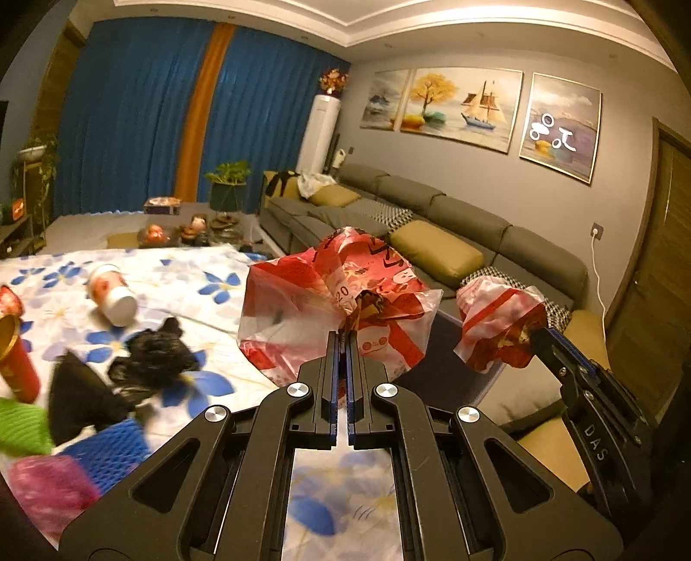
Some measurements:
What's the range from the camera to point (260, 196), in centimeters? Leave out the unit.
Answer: 297.9
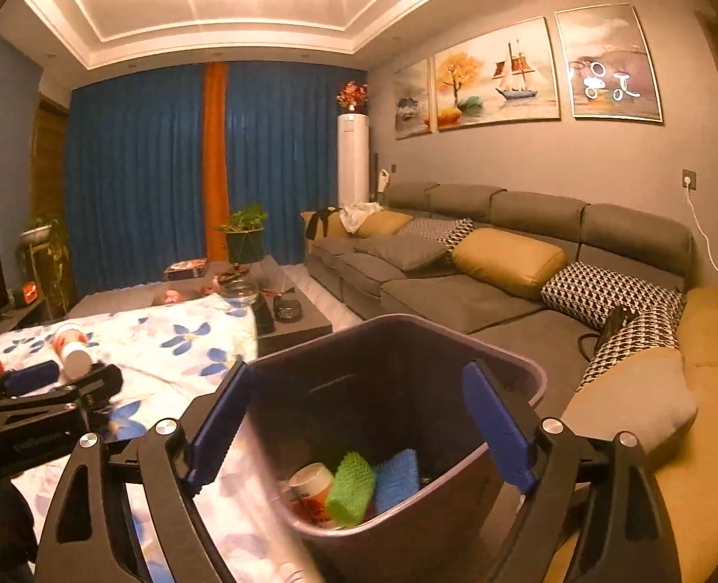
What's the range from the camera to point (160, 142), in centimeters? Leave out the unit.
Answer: 238.9
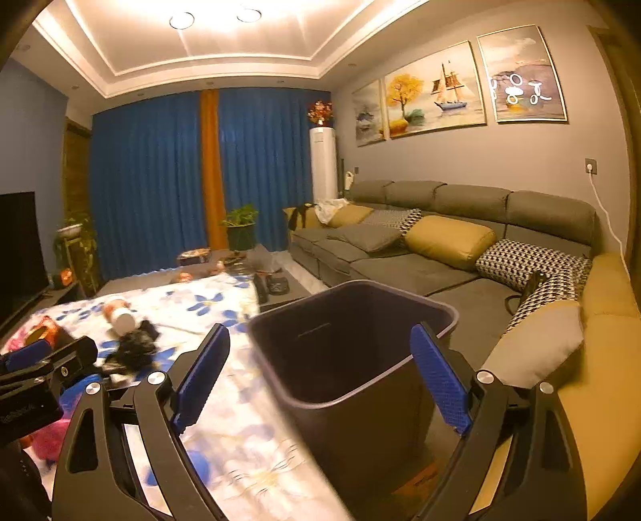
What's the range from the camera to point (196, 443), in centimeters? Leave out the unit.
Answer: 18.7
